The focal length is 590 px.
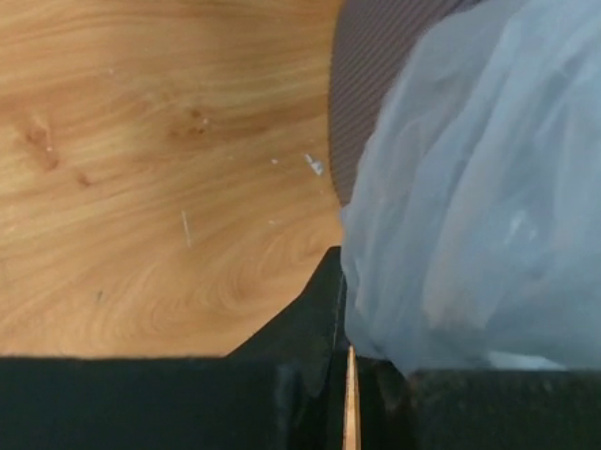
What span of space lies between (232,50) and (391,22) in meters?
0.135

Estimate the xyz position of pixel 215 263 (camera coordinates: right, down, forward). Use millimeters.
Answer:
(-53, 24, 376)

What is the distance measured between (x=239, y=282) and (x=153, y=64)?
0.484ft

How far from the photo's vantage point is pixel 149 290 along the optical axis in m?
0.366

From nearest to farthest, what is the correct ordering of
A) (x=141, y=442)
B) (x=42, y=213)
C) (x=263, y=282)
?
(x=141, y=442)
(x=42, y=213)
(x=263, y=282)

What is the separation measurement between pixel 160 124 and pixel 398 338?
310 millimetres

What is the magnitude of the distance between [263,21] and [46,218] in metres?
0.184

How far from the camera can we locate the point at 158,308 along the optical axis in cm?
36.7

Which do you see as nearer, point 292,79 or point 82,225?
point 82,225

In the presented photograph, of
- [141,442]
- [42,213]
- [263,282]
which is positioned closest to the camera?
[141,442]

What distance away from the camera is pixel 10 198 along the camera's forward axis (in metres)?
0.350

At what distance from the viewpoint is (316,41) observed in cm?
39.9

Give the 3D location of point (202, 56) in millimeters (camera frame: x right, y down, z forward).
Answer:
(-62, -109, 379)

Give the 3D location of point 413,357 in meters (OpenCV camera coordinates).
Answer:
(0.016, 0.019, 0.082)

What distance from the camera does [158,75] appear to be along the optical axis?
0.372 m

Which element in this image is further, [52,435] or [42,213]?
[42,213]

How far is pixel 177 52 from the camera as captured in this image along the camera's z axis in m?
0.375

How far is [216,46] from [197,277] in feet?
0.488

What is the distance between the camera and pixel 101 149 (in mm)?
363

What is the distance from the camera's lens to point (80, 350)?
35.6 centimetres

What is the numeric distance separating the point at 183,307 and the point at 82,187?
9.4 cm

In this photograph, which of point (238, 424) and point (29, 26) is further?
point (29, 26)

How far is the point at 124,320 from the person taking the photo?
362 millimetres
